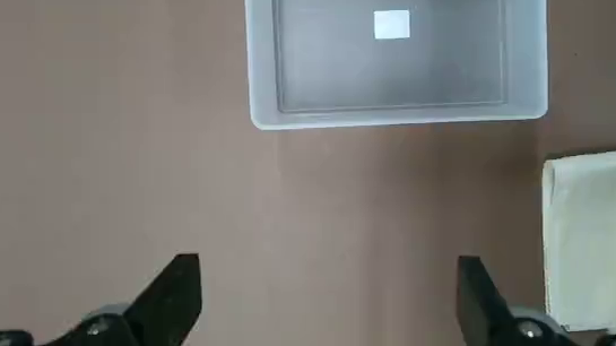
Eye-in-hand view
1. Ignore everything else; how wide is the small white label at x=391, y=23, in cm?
About 4.4 cm.
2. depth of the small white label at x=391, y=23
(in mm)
About 566 mm.
